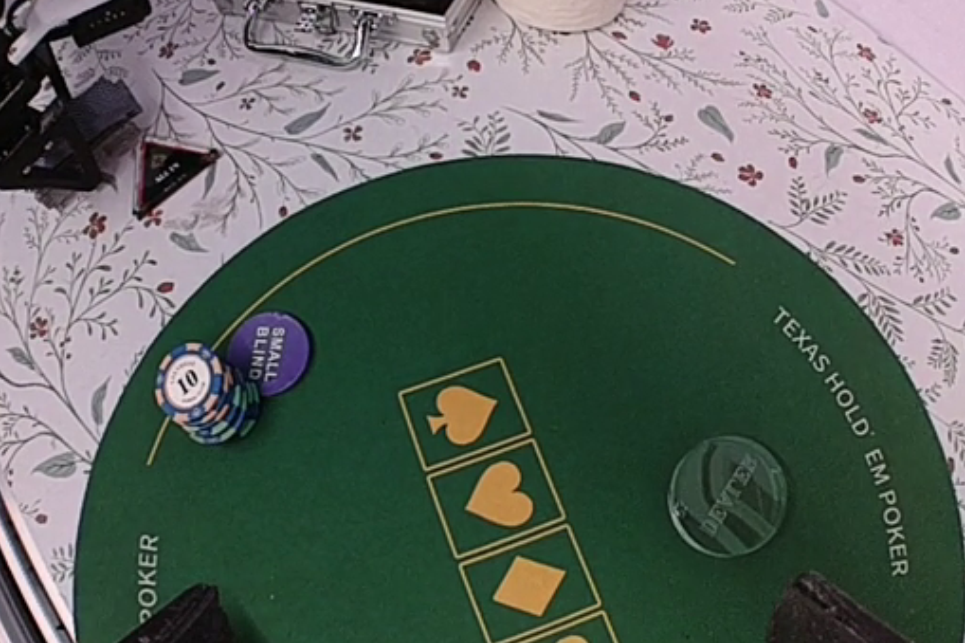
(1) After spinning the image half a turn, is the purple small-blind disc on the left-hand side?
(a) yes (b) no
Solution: (b) no
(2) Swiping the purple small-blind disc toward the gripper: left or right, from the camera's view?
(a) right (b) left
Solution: (a) right
